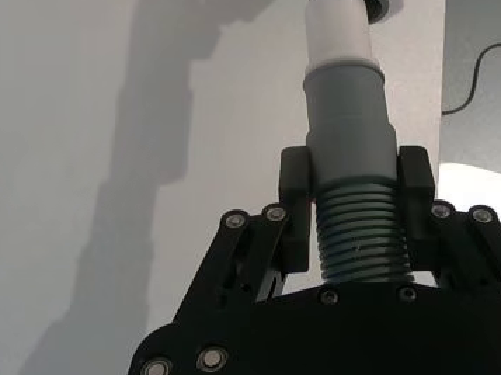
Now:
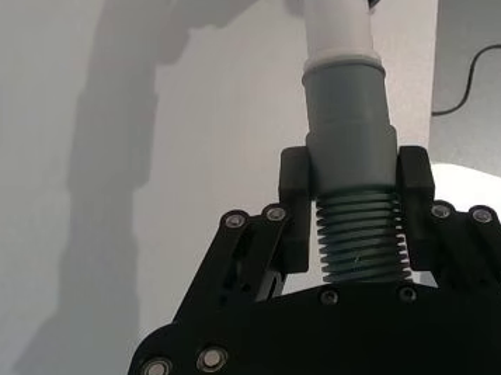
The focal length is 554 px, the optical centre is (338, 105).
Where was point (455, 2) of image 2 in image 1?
[458, 1]
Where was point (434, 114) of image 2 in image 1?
[443, 114]
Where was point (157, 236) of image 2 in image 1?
[176, 243]
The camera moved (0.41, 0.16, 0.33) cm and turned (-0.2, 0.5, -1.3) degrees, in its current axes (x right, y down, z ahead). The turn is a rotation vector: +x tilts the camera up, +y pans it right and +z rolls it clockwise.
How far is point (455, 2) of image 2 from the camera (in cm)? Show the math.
Match in image 1: (458, 1)
Lens distortion: small
With the camera's turn undone = (458, 1) rotated by (0.2, -0.5, 1.3) degrees = (455, 2)
Parallax in x = 455 - 455 = 0 px, too small to triangulate
Depth: about 166.4 cm
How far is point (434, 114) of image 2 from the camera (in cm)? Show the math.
Match in image 1: (443, 114)
Lens distortion: small
With the camera's turn undone = (443, 114) rotated by (0.2, -0.5, 1.3) degrees = (438, 114)
Parallax in x = 438 - 434 = 4 px, too small to triangulate
Depth: about 146.7 cm
